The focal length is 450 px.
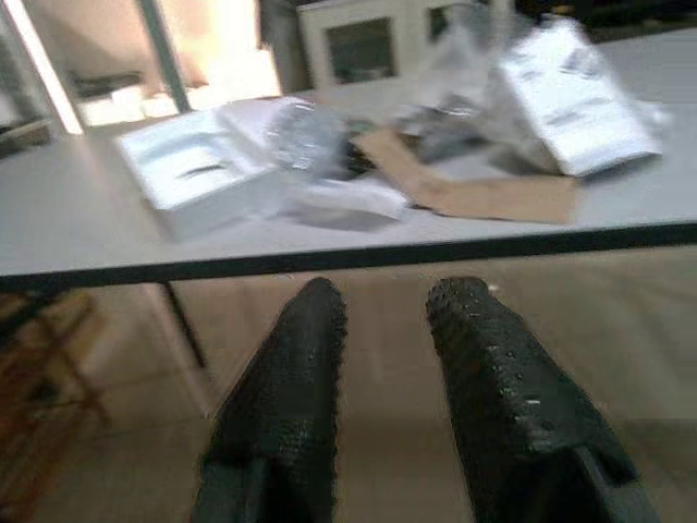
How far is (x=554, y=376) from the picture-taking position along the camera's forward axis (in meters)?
0.07

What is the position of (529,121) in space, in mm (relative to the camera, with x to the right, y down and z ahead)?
(125, -98, 307)

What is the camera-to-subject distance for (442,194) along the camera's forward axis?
31.8cm

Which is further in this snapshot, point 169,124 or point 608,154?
point 169,124

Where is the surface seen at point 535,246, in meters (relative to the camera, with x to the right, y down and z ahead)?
(0.111, -0.009, 0.267)

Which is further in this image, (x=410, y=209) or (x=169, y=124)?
(x=169, y=124)

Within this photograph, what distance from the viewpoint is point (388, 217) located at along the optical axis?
12.00 inches

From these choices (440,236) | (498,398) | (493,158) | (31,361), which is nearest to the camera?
(498,398)

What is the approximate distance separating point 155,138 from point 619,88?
1.290 feet

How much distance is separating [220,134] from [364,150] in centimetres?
17.5

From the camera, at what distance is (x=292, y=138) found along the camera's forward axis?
0.33m

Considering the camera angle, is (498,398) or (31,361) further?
(31,361)

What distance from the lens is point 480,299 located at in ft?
0.27

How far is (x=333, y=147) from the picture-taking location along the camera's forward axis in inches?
13.31

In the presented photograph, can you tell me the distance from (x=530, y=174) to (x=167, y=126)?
1.077 feet

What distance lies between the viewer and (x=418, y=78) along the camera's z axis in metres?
0.39

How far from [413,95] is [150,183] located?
235 millimetres

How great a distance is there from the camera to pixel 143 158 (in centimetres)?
40.8

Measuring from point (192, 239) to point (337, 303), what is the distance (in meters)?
0.27

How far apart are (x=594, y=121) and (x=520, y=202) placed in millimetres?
83

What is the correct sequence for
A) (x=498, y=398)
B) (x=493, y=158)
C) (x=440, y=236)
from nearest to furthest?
(x=498, y=398) → (x=440, y=236) → (x=493, y=158)

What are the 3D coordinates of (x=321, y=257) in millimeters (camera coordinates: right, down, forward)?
(-19, -3, 291)

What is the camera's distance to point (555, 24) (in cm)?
32.9
